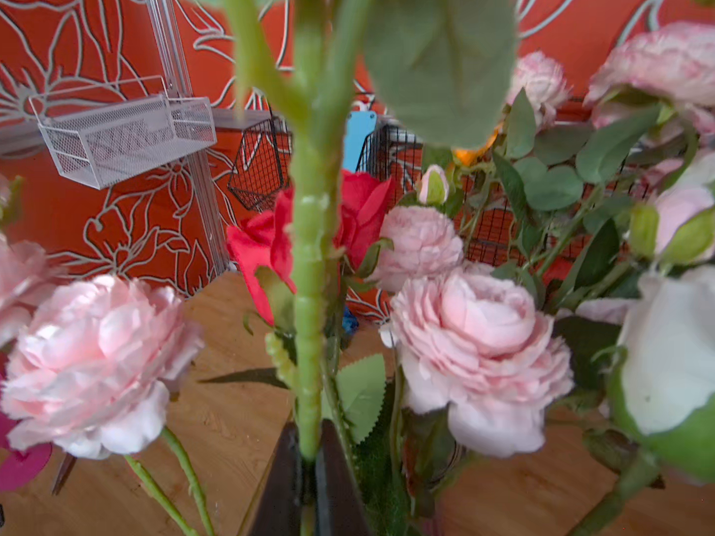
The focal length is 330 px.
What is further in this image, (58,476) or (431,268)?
(58,476)

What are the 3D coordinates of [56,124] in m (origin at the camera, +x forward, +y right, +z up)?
(0.460, -0.485, 0.216)

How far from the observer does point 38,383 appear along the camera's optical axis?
4.12 inches

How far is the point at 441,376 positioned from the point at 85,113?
0.689m

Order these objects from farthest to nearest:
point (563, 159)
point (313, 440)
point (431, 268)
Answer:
point (563, 159), point (431, 268), point (313, 440)

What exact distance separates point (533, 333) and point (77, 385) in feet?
0.563

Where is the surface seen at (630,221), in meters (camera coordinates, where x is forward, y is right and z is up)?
(0.165, 0.118, 0.020)

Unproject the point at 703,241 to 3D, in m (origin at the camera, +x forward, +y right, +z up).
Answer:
(0.152, 0.133, 0.010)

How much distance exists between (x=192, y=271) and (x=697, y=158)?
912 millimetres

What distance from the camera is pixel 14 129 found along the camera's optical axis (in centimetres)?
43.0

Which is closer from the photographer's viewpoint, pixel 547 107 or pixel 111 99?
pixel 547 107

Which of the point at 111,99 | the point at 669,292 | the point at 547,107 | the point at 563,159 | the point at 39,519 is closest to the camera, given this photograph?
the point at 669,292

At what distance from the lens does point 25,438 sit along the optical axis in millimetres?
107

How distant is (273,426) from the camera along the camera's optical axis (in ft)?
1.802

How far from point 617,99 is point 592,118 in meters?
0.019

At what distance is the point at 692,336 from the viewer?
11.5 centimetres

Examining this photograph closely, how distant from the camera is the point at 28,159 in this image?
1.546 ft

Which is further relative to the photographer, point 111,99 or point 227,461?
point 111,99

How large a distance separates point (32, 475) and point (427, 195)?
67.9cm

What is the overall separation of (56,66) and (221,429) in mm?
632

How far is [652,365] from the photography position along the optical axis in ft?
0.395

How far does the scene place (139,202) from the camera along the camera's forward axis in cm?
66.9

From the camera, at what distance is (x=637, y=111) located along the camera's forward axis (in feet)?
0.722
